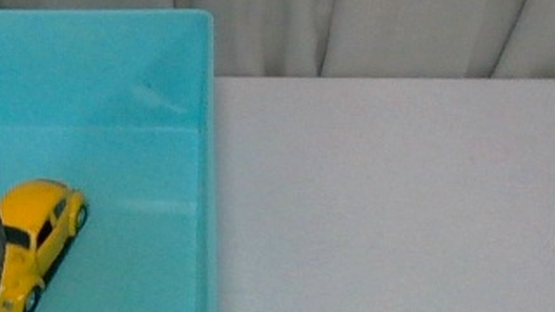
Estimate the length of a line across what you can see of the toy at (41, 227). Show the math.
True size ~ 6.8 cm
Endpoints: (39, 300), (43, 179)
Size in the image = sqrt((43 - 39)**2 + (300 - 179)**2) = 121 px
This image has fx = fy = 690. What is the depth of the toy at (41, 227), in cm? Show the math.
Depth = focal length * true size / size in the image = 690 * 6.8 / 121 = 38.8 cm
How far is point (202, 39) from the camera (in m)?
0.499
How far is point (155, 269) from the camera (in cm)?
41.8
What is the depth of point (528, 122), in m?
0.571
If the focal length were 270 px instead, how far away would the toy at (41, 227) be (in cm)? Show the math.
Depth = focal length * true size / size in the image = 270 * 6.8 / 121 = 15.2 cm
